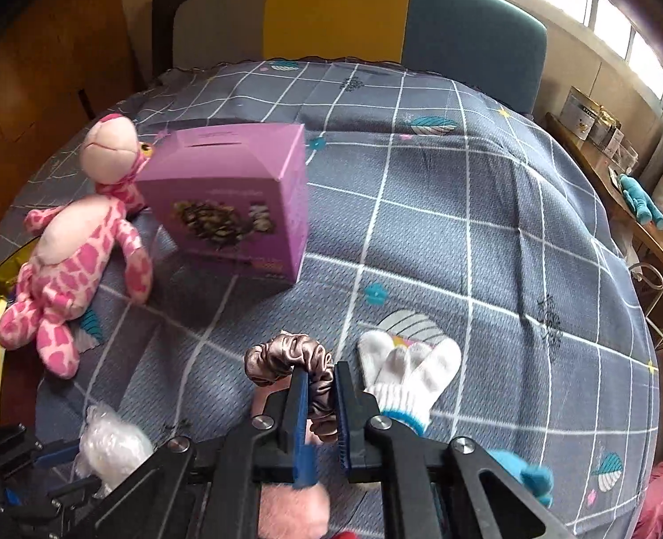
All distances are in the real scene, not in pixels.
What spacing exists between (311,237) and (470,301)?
0.161 meters

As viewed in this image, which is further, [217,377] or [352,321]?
[352,321]

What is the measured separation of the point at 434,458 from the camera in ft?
0.200

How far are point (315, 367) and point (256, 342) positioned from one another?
0.109 metres

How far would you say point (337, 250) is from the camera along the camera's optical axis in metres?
0.251

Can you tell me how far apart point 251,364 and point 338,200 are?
0.725 feet

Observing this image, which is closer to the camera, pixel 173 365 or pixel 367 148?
pixel 173 365

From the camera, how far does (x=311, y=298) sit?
0.225 m

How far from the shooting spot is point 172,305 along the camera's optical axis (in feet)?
0.677

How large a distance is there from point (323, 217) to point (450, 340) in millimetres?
168

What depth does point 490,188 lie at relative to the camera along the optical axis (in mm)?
283

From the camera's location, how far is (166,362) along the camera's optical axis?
179mm

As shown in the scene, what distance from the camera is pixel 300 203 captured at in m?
0.187

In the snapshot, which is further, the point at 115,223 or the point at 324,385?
the point at 115,223

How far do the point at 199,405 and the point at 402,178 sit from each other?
12.65 inches

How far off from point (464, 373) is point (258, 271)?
19.0 cm

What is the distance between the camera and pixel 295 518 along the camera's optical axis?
0.106m

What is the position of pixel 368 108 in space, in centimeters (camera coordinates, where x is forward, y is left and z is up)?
(38.9, -6.3, 26.5)

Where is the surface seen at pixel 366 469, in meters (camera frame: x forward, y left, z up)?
(0.060, -0.010, -0.055)

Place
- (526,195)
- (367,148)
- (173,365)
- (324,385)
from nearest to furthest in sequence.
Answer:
(324,385) < (173,365) < (526,195) < (367,148)

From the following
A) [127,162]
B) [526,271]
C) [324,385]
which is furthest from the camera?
[526,271]

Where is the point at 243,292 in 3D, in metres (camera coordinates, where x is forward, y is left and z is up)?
(0.225, 0.075, -0.019)

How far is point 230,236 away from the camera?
17.6 centimetres
